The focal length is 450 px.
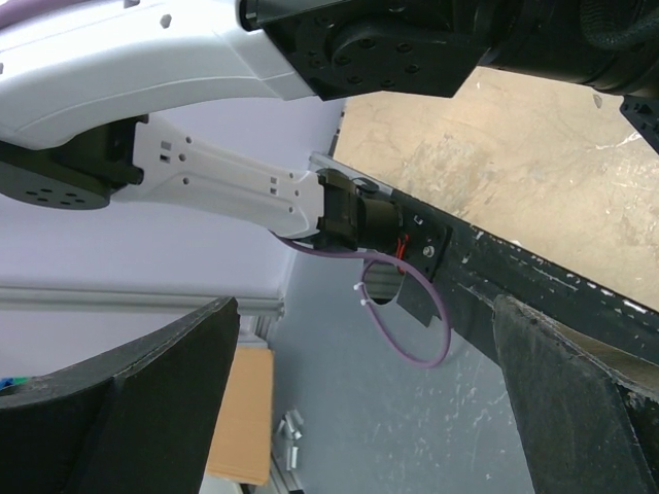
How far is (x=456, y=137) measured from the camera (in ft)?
1.647

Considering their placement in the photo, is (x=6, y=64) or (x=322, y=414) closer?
(x=6, y=64)

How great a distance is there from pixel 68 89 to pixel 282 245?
2.077 ft

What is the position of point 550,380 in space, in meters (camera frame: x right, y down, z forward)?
(0.051, 0.031, 0.098)

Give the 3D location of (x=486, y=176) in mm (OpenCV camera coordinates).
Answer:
(165, -74, 459)

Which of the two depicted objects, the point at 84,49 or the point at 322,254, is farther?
the point at 322,254

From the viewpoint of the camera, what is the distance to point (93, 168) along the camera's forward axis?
0.300 m

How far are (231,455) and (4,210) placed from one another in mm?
498

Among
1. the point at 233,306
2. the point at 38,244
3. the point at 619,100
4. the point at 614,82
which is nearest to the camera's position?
the point at 233,306

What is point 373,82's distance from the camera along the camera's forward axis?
180 millimetres

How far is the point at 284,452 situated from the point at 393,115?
0.583 m

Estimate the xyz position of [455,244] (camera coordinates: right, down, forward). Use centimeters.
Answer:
(13.9, -0.3, 48.4)

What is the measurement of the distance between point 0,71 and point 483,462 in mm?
462

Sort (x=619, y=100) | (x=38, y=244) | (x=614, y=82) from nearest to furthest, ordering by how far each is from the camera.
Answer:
1. (x=614, y=82)
2. (x=619, y=100)
3. (x=38, y=244)

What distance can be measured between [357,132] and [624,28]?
1.783 ft

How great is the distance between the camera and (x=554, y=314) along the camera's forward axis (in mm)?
371

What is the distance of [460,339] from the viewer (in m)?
0.460

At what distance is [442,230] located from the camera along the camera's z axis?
494 mm

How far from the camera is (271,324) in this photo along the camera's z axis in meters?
0.889

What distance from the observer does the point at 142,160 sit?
0.331m

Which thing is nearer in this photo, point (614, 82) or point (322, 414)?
point (614, 82)

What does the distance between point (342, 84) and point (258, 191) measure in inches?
9.26

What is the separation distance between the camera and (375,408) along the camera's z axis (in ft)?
1.893
